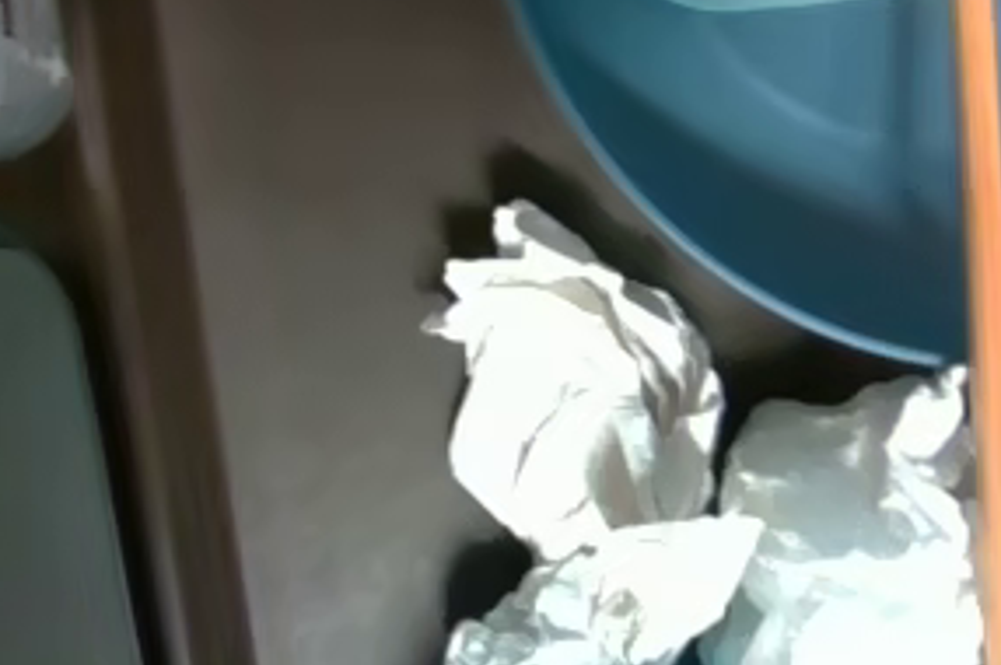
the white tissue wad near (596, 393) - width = 4.8 cm
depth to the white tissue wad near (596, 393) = 22.0 cm
